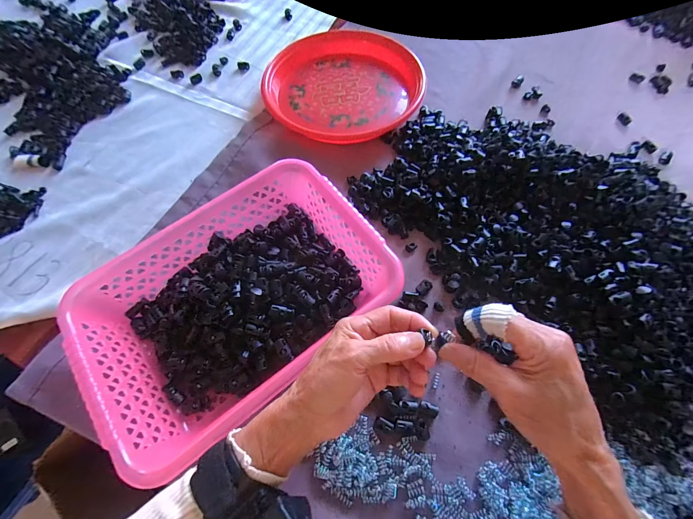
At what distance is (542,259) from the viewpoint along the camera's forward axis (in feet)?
1.24

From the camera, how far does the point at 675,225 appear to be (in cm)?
37.0

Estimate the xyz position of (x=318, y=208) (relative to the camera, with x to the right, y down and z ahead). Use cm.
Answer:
(-3.5, -6.4, 39.6)

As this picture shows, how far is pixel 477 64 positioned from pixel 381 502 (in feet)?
2.20

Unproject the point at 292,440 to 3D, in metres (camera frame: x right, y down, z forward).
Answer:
(-0.040, 0.136, 0.233)

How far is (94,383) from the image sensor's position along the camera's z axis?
287mm

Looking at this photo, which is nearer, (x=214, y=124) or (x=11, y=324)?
(x=11, y=324)

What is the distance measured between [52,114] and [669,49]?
1051 mm

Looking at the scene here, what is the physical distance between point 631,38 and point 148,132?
0.85 meters

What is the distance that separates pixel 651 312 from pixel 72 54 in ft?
3.03

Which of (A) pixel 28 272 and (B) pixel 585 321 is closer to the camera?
(B) pixel 585 321

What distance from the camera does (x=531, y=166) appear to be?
1.353ft

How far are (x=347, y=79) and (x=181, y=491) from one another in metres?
0.58

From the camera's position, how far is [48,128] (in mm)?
498

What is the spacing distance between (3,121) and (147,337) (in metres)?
0.48

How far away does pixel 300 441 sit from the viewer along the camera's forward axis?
23.3 centimetres

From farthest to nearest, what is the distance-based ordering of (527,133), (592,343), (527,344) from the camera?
(527,133), (592,343), (527,344)

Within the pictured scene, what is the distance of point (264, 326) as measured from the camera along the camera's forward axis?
1.108 feet

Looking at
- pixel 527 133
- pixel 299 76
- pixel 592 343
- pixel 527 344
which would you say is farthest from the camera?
pixel 299 76

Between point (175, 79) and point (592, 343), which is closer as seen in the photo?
point (592, 343)

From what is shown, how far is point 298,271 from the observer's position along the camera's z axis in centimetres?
36.3

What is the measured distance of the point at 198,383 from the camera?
342 millimetres

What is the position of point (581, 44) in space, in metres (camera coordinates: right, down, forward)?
(0.425, -0.389, 0.563)
